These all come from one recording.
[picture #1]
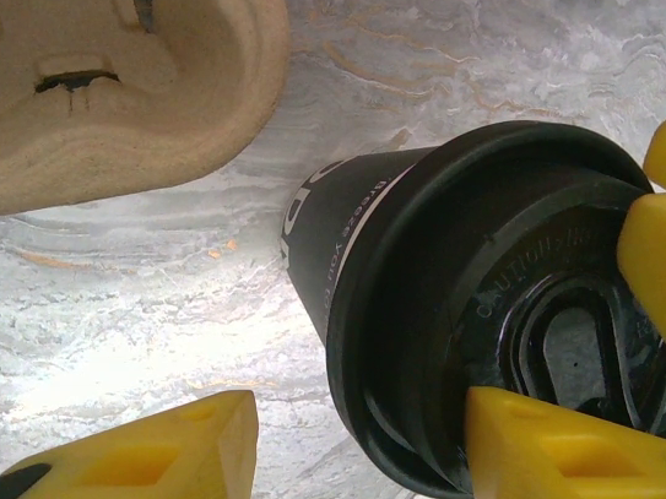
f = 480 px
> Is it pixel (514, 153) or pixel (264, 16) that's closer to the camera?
pixel (514, 153)
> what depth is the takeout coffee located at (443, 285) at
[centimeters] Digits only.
8.4
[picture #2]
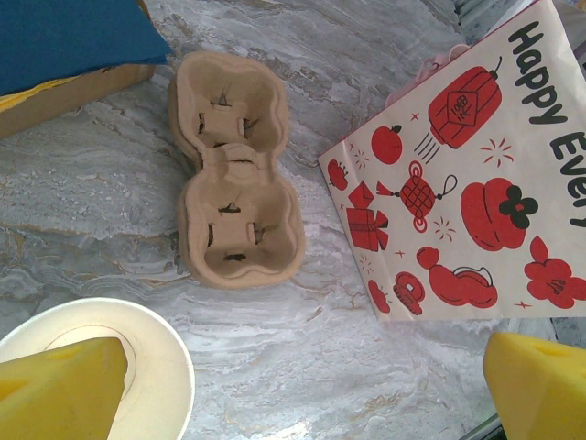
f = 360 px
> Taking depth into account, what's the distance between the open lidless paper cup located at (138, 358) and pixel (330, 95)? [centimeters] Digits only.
38.1
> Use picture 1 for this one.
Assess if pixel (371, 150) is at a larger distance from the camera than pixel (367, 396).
Yep
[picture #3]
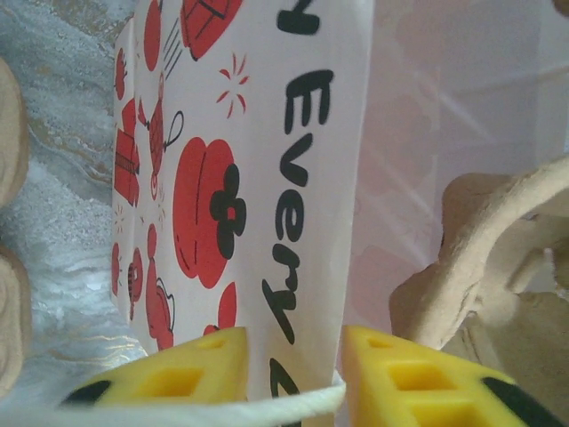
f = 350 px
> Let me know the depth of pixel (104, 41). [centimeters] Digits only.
26.8
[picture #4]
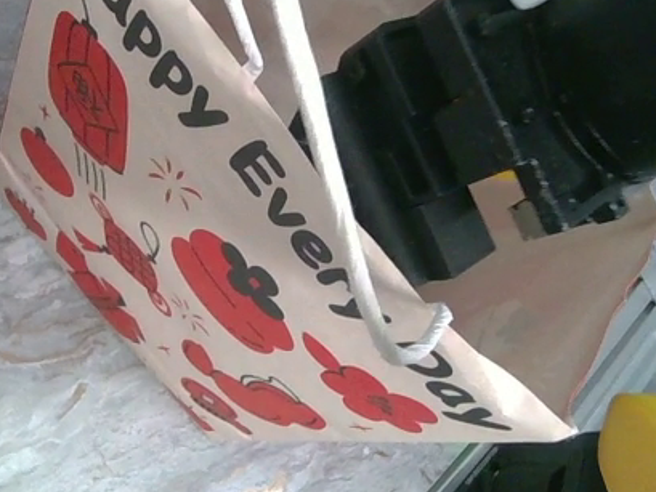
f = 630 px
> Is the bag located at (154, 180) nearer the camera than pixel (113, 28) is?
Nope
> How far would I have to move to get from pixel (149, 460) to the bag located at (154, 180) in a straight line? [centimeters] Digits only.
22.6
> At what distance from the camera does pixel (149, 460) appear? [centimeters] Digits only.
37.3
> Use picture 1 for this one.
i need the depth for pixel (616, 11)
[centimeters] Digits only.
23.0
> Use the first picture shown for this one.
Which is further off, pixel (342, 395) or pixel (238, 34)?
pixel (238, 34)
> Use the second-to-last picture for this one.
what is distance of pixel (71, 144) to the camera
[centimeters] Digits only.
26.0
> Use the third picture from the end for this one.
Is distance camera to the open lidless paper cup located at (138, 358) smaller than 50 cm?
Yep
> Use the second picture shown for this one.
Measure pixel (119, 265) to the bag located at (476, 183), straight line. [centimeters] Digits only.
29.8
